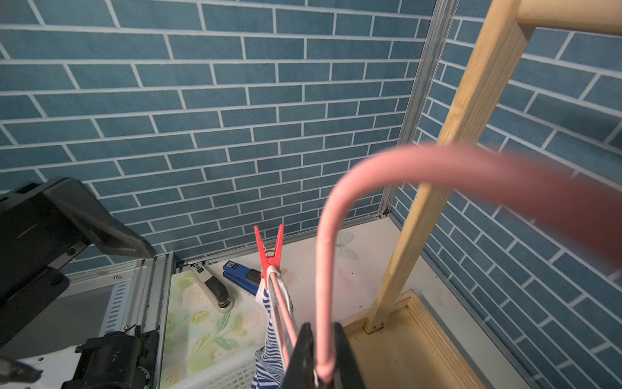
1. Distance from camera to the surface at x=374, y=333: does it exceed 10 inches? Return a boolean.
True
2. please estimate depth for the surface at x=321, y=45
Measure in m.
Approximately 0.483 meters.
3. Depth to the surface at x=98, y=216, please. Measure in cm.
Around 15.9 centimeters.
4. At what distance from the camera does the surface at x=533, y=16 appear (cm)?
Roughly 16.7 centimeters from the viewpoint.
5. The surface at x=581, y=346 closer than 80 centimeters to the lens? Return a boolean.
True
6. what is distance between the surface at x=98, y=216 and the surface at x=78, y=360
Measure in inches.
Straight line: 12.7 inches.
